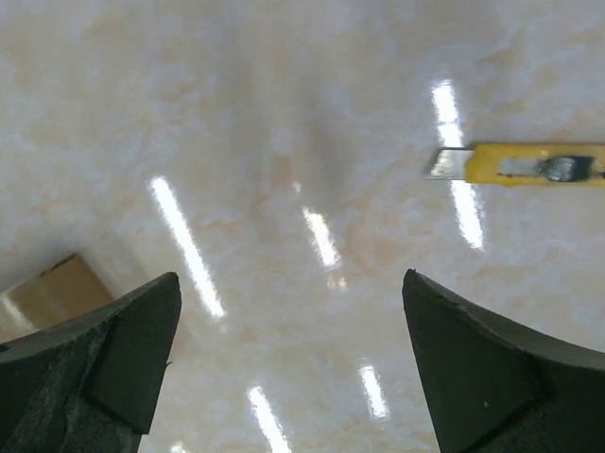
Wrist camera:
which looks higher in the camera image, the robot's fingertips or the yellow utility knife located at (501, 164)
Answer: In the camera image, the yellow utility knife located at (501, 164) appears higher than the robot's fingertips.
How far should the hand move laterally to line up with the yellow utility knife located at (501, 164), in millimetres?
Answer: In the left-right direction, the yellow utility knife located at (501, 164) is displaced from the claw by 118 mm to the right.
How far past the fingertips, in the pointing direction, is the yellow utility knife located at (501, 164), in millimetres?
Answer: For the fingertips to be even with the yellow utility knife located at (501, 164), the arm must advance 83 mm.
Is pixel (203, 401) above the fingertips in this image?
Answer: No.
